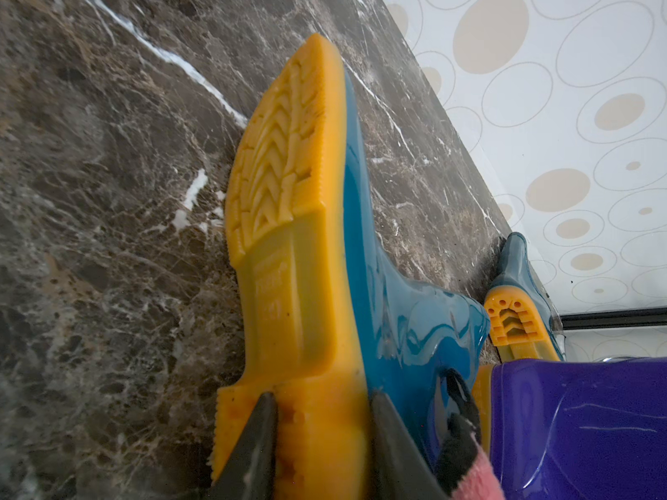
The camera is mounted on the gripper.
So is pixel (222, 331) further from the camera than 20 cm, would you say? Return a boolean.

false

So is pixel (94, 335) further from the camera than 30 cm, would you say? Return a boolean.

false

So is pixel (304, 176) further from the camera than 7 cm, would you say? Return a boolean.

true

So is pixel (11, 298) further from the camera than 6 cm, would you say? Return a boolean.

true

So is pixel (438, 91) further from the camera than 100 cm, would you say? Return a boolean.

false

